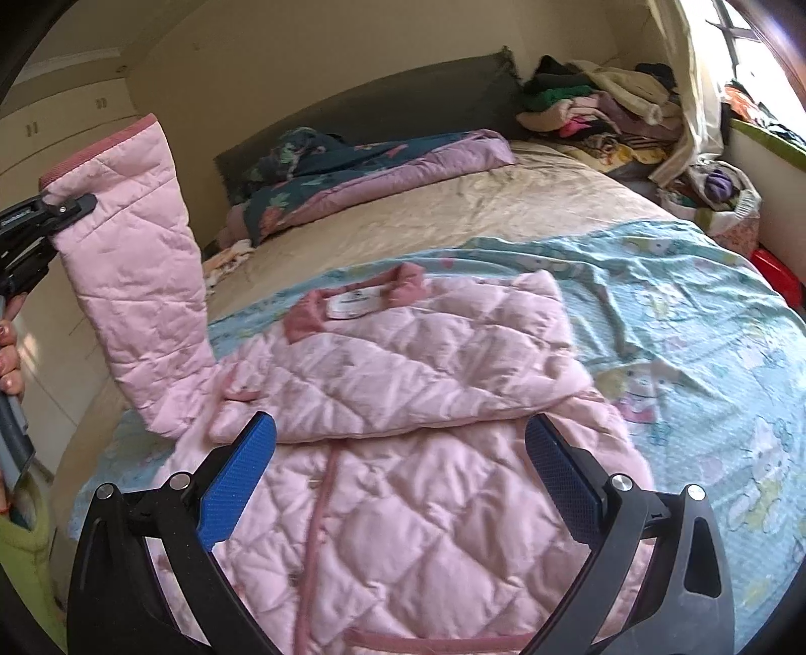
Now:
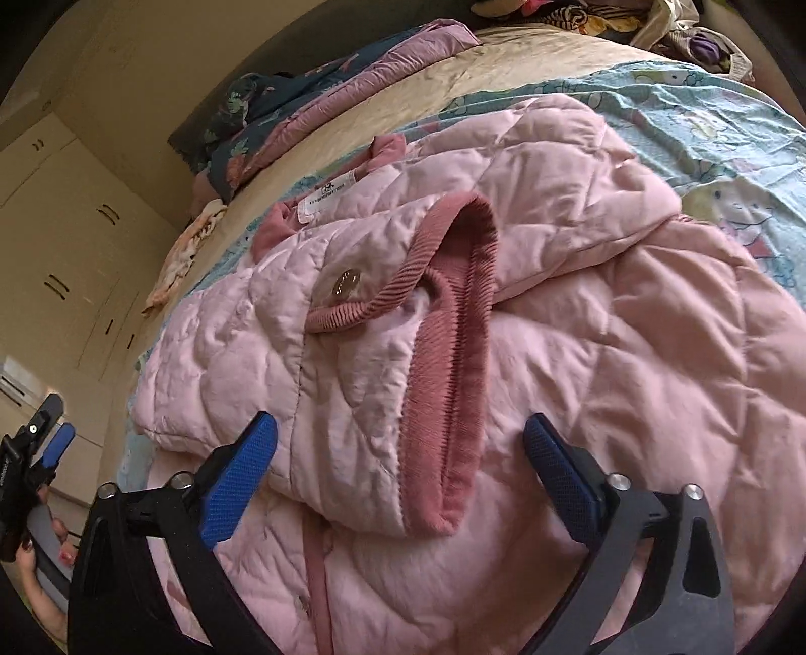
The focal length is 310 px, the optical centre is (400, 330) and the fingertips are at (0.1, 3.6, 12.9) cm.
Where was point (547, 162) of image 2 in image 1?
[505, 348]
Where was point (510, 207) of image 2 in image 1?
[471, 374]
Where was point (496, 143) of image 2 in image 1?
[480, 319]
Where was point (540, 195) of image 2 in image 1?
[491, 372]
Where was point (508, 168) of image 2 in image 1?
[480, 345]
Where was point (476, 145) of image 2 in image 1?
[468, 316]
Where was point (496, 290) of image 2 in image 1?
[448, 421]
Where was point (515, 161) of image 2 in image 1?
[486, 341]
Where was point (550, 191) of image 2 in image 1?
[498, 370]
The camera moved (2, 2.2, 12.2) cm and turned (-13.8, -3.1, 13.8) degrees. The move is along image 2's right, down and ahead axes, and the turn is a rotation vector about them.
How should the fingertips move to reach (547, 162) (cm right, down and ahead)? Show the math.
Same point in image 1: (505, 348)
Lens distortion: too large to triangulate
Depth ≈ 14.7 cm
Right of the camera ≈ 8.6 cm
Down from the camera ≈ -9.9 cm
Offset = (right, down, depth) - fingertips = (8.6, -9.9, 14.7) - (0.1, 3.6, 12.9) = (8.5, -13.5, 1.8) cm
Between the fingers? no
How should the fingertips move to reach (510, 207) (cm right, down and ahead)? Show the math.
Same point in image 1: (471, 374)
Lens distortion: too large to triangulate
Depth ≈ 15.4 cm
Right of the camera ≈ 6.0 cm
Down from the camera ≈ -6.8 cm
Offset = (right, down, depth) - fingertips = (6.0, -6.8, 15.4) - (0.1, 3.6, 12.9) = (5.9, -10.4, 2.5) cm
Between the fingers? no
